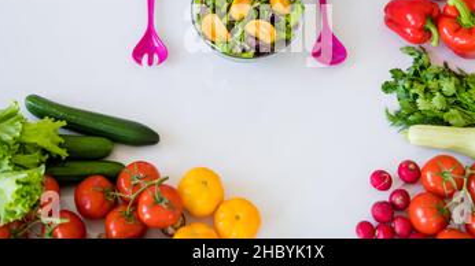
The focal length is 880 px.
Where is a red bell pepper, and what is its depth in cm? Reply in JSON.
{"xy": [468, 26], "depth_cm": 145.7}
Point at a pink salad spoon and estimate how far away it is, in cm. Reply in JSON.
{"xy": [150, 33], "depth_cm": 149.2}
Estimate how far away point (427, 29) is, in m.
1.489
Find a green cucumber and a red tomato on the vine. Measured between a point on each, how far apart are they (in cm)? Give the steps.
Green cucumber: at (92, 122), depth ≈ 139.5 cm
Red tomato on the vine: at (159, 206), depth ≈ 129.2 cm
Difference across the image ≈ 16.4 cm
Depth difference = 139.5 - 129.2 = 10.3 cm
Distance = √(difference across the image² + depth difference²) = √(16.4² + 10.3²) = 19.4 cm
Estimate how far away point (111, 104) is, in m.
1.447
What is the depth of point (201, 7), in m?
1.450
